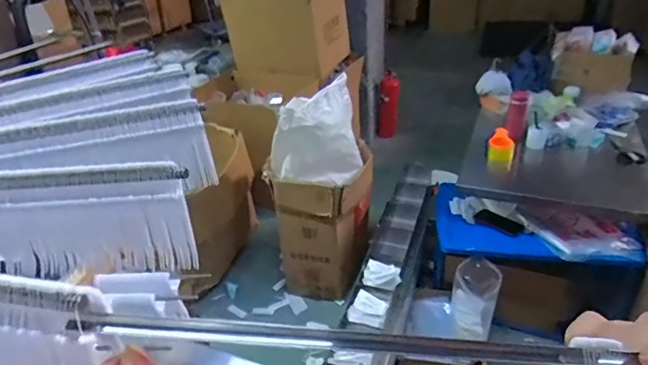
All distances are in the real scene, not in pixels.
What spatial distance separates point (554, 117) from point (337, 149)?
87.6cm

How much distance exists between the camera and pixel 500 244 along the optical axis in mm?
1446

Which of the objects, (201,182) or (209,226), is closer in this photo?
(201,182)

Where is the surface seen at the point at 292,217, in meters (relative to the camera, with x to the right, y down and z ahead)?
(-0.121, 0.134, 1.724)

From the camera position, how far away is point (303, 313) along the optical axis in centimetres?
180.6

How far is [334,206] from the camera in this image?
1662 millimetres

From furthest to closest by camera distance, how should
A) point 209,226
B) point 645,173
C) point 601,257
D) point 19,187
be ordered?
point 209,226 > point 645,173 > point 601,257 > point 19,187

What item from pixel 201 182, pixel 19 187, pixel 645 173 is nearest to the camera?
pixel 19 187

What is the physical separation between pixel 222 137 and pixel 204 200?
0.397 metres

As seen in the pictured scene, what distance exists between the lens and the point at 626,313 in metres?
1.471

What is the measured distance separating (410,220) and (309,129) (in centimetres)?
60.2

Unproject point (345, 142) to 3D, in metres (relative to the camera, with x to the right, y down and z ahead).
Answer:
(0.082, -0.148, 1.667)

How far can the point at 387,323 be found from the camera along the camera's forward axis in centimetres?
139.6

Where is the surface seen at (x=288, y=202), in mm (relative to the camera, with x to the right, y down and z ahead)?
(-136, 76, 1692)

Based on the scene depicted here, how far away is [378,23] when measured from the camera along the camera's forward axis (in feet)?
8.652

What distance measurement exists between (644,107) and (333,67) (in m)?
1.473

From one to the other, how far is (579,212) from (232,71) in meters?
2.025

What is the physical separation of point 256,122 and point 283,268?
68.2 centimetres

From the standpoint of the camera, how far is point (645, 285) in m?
1.395

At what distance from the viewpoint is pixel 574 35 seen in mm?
1822

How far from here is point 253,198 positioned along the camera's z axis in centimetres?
228.1

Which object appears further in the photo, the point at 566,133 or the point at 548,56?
the point at 548,56
